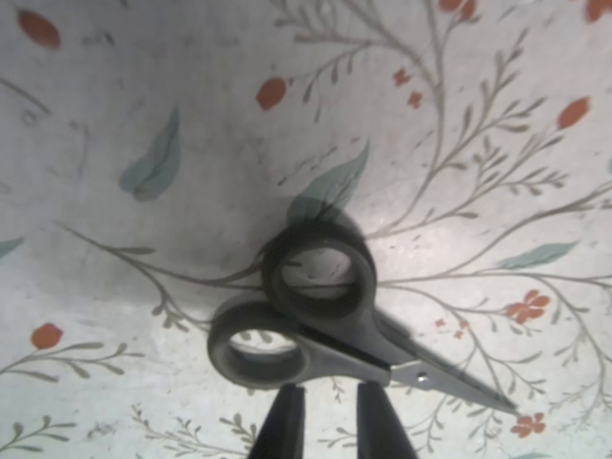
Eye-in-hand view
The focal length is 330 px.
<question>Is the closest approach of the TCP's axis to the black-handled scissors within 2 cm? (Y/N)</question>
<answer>Y.</answer>
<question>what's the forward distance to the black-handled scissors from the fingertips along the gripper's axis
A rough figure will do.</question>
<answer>2 cm.</answer>
